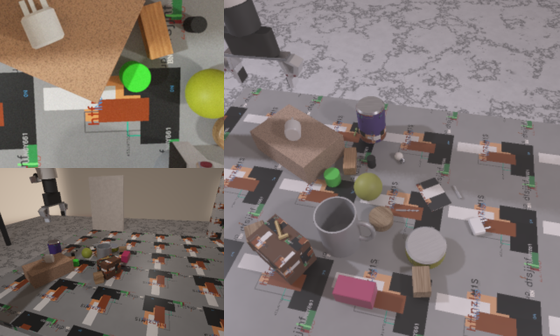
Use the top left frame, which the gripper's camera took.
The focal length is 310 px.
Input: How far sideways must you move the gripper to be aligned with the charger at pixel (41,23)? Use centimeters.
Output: About 3.7 cm left, I think.
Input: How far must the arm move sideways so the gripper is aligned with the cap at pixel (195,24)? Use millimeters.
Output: I'd say 150 mm right.
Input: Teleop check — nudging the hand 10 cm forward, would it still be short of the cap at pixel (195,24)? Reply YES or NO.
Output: YES
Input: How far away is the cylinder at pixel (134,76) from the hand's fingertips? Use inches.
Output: 10.6 in, roughly.
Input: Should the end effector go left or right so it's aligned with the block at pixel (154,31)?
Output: Going by the photo, right.
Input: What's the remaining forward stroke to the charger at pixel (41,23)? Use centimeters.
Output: Looks like 17.5 cm.
